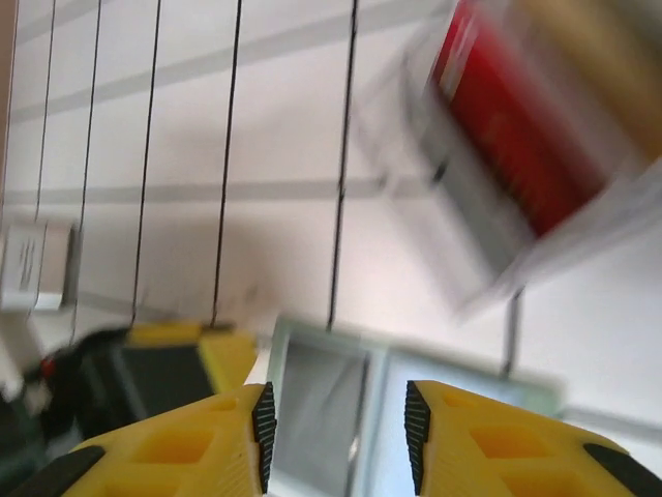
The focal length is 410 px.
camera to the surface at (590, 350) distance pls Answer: About 17.3 cm.
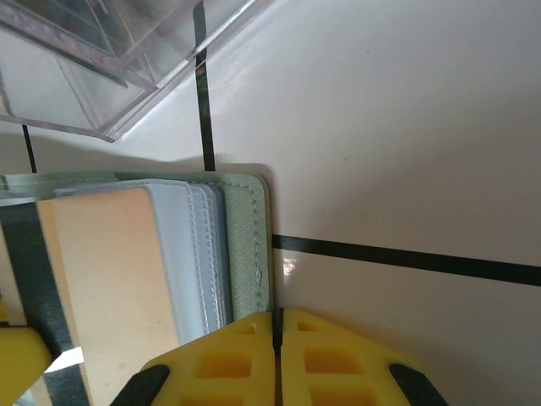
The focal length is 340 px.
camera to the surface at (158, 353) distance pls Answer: About 10.7 cm.
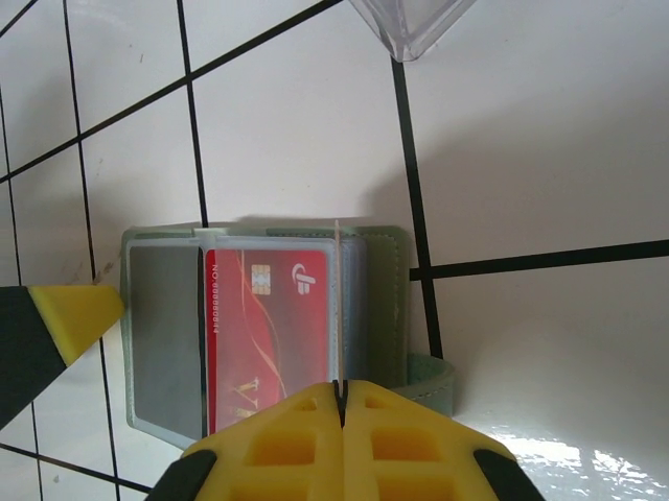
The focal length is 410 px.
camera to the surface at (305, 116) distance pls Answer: About 15.4 cm.
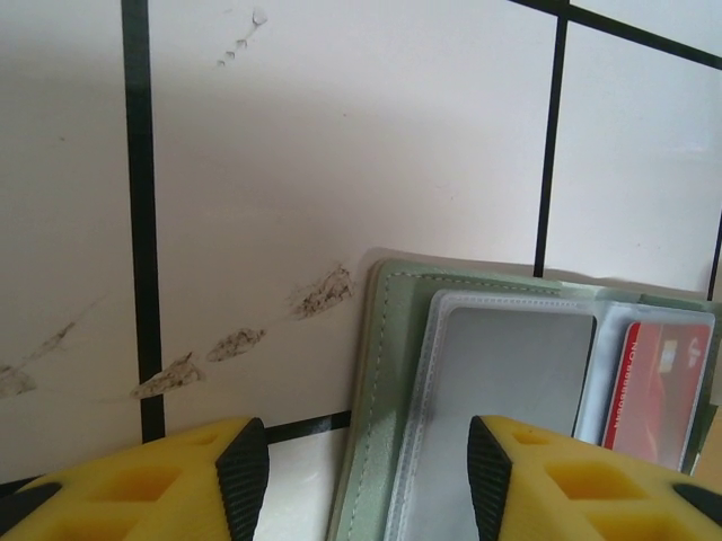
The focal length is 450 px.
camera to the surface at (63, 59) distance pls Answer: About 6.7 cm.
